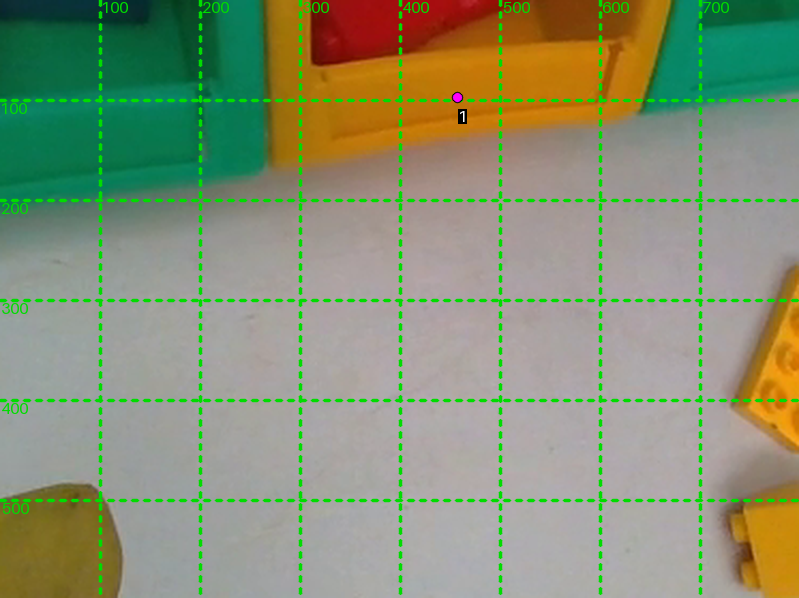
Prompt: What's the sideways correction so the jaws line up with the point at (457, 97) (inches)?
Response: 0.8 inches left

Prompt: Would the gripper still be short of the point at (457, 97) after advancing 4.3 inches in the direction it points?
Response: Yes

